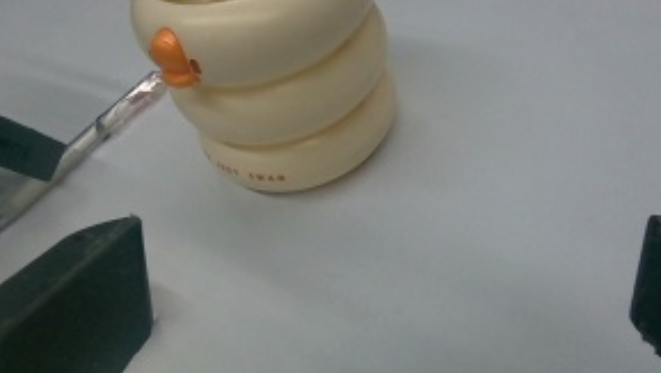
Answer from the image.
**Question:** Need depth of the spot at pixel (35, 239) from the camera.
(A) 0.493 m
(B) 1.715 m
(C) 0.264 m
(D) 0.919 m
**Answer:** C

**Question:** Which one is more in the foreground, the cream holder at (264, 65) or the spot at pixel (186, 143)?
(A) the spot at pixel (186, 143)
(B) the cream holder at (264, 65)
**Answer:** B

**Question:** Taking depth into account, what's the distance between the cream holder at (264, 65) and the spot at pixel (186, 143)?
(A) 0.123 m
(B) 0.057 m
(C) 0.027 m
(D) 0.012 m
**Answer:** A

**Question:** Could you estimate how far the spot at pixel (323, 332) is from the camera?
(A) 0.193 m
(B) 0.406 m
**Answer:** A

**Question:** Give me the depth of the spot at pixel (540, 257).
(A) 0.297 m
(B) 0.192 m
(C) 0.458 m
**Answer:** B

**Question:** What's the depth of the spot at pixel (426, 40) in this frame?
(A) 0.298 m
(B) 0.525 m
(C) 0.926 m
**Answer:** A

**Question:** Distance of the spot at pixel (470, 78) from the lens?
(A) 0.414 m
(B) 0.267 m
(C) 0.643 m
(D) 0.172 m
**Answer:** B

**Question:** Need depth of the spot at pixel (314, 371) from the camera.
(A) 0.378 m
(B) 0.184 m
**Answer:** B

